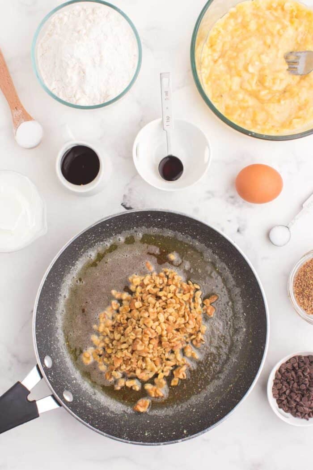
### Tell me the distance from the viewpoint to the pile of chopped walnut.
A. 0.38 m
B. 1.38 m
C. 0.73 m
C

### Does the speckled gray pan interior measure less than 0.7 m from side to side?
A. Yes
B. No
A

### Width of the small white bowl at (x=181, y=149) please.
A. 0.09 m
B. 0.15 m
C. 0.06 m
A

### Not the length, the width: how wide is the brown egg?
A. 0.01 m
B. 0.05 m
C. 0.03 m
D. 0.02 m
B

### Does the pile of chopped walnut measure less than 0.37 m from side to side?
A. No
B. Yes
B

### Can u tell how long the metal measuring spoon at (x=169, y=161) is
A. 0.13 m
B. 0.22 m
A

